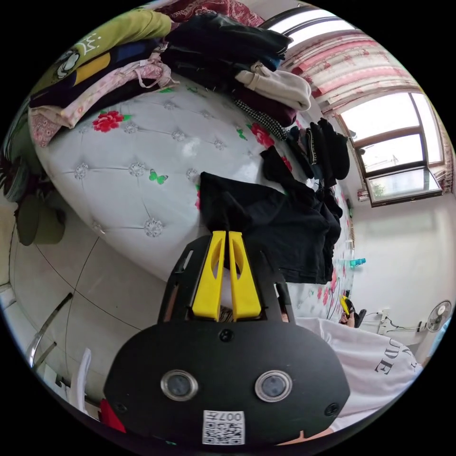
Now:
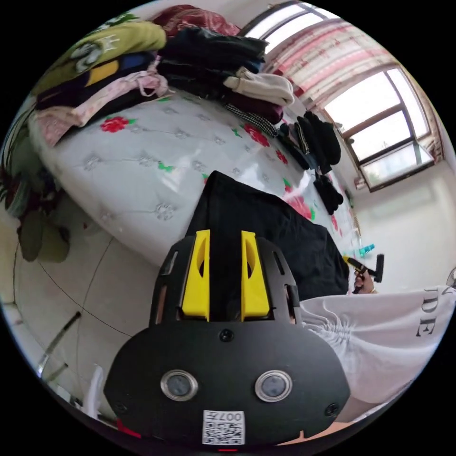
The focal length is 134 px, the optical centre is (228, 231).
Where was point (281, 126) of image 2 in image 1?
[292, 129]
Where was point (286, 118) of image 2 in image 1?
[299, 119]
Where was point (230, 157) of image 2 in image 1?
[229, 164]
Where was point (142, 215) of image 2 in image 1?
[131, 231]
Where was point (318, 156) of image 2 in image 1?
[325, 168]
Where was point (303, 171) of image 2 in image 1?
[306, 179]
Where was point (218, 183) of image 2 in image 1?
[211, 197]
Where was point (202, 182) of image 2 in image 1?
[194, 194]
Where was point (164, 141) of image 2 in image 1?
[158, 144]
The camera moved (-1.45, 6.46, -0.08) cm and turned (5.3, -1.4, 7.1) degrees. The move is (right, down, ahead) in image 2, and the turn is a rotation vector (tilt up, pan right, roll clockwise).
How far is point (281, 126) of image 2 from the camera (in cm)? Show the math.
In image 1: (292, 129)
Lens distortion: too large to triangulate
Estimated depth ~ 56.2 cm
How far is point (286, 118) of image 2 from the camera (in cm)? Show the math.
In image 1: (299, 119)
Lens distortion: too large to triangulate
Estimated depth ~ 97.6 cm
